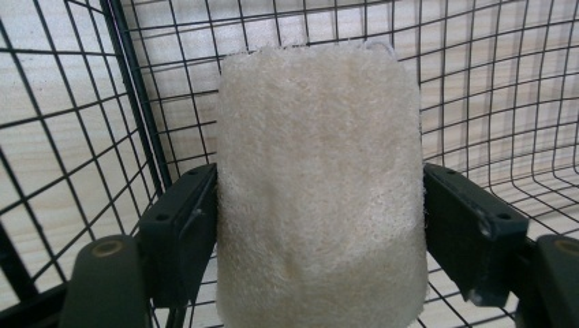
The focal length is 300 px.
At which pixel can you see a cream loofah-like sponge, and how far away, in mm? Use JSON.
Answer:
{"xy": [321, 185], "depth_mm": 70}

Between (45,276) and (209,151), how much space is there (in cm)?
9.7

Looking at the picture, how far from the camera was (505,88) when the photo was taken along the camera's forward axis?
0.148m

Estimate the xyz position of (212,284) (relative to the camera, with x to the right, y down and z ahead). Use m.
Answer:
(-0.041, 0.063, 0.155)

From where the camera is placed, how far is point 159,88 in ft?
0.396

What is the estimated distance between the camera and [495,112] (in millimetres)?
151

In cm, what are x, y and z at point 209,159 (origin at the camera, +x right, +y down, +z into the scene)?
(-3.6, -0.2, 13.4)

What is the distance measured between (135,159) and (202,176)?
0.180 feet

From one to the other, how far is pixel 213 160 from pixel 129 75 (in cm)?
4.8

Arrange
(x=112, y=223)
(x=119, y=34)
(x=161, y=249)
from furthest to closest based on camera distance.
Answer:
(x=112, y=223) > (x=119, y=34) > (x=161, y=249)

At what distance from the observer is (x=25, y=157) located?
121mm

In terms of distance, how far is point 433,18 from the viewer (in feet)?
0.432

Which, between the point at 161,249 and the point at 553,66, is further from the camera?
the point at 553,66

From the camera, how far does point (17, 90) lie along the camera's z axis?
0.370 feet

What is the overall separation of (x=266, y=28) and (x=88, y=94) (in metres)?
0.077

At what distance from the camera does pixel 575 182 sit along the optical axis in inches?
6.84

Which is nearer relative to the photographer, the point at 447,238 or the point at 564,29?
the point at 447,238

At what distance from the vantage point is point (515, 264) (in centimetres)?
6.6
